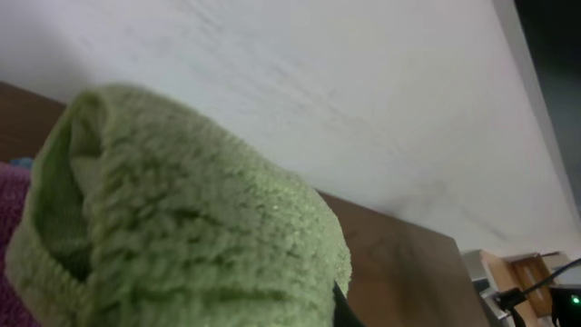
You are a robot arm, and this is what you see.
Input: Please report the distance between the lens and the surface at column 506, row 252. Measure in cm. No need to be exact.
Output: The surface at column 506, row 252 sits about 145 cm away.
Input: What's the range from the camera to the surface at column 554, row 115, in cm? No need to be exact.
Output: Around 49 cm.
Input: Who is nearer to the camera, the surface at column 513, row 134 or the surface at column 153, row 48?
Output: The surface at column 153, row 48 is the nearer one.
Input: What's the distance to the surface at column 279, row 138 from the camera position, in cm? No need to be exact.
Output: 45 cm or so.
Input: From the camera's point of view, is the surface at column 497, row 218 or the surface at column 164, row 45 farther away?
Output: Farther: the surface at column 497, row 218
Input: Next, the distance between the surface at column 164, row 45 and the surface at column 497, row 218. Measure in cm. No need to be exact.
Output: 108 cm
